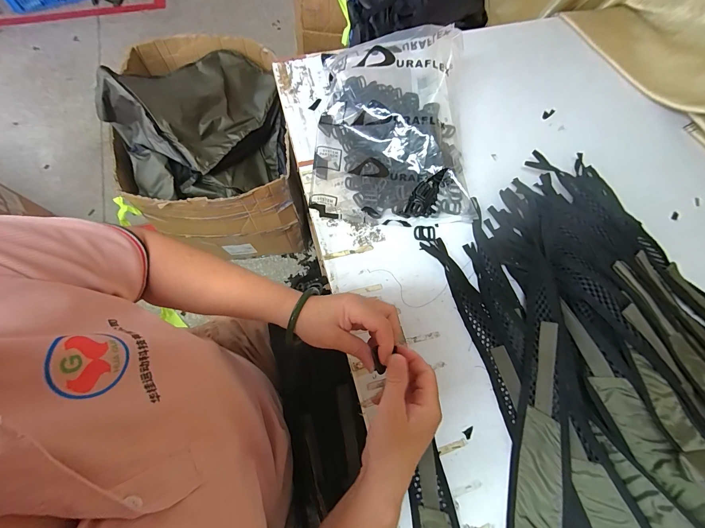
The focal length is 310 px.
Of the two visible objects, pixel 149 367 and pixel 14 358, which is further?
pixel 149 367

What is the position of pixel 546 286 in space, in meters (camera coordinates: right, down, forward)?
(0.292, 0.034, 0.463)

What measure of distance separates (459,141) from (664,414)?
493mm

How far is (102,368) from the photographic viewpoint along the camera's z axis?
0.677 feet

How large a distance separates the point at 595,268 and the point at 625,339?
0.102m

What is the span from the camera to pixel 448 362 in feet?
1.532

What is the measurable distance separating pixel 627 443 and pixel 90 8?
2563mm

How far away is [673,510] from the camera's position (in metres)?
0.333

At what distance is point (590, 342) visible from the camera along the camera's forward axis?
16.66 inches

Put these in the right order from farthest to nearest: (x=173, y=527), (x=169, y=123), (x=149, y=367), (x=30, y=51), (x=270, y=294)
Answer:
(x=30, y=51), (x=169, y=123), (x=270, y=294), (x=149, y=367), (x=173, y=527)

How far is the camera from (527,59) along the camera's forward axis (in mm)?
667

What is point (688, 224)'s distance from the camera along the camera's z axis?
0.559 metres

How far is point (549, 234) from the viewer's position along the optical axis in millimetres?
492

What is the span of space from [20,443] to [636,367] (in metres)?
0.585

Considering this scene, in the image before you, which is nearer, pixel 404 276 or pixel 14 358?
pixel 14 358

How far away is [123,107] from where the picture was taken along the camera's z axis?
736mm

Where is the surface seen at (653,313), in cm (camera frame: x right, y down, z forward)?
(41.8, 6.9, 42.8)

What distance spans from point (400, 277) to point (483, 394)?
0.696ft

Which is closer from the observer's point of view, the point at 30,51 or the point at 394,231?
the point at 394,231

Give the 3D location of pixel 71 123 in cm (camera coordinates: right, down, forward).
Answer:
(-130.4, -65.3, 142.4)

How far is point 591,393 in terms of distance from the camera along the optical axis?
414 mm

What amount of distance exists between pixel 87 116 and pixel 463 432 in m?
1.947

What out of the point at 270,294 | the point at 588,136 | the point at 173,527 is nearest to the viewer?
the point at 173,527
